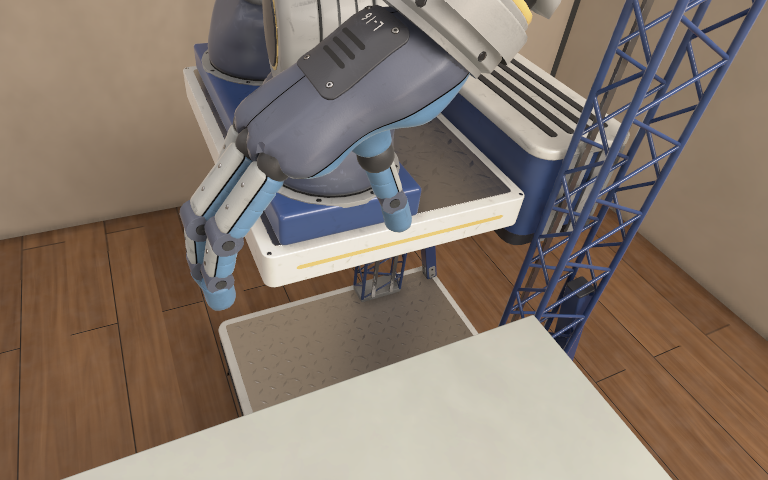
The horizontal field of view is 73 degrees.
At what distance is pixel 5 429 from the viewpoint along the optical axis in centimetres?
124.1

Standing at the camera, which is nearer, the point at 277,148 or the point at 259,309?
the point at 277,148

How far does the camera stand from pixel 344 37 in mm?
202

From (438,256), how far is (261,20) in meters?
1.28

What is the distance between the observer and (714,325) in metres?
1.73

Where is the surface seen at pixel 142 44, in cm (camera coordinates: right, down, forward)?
(-69.2, -56.0, 149.9)

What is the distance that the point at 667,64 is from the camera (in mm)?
1801

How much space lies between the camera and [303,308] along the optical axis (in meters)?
1.37

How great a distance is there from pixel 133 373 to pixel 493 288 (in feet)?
3.65

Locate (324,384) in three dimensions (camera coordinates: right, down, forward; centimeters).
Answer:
(-13.8, 33.5, 121.4)

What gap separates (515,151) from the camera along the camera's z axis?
2.141 ft

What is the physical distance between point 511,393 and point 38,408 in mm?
1236

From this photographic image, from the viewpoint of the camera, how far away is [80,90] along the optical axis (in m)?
1.51

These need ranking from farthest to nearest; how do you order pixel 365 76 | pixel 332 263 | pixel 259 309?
pixel 259 309 → pixel 332 263 → pixel 365 76

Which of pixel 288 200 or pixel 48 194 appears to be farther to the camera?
pixel 48 194

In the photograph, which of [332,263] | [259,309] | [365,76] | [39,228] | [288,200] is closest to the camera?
[365,76]

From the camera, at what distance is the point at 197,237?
22.1 cm

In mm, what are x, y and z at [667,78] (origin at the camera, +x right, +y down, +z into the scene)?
(324, -184, 597)

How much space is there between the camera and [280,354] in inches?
49.69

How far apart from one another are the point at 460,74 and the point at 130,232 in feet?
5.94

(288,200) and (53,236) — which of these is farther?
(53,236)

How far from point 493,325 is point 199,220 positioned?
1504 millimetres

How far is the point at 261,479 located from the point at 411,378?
0.626ft
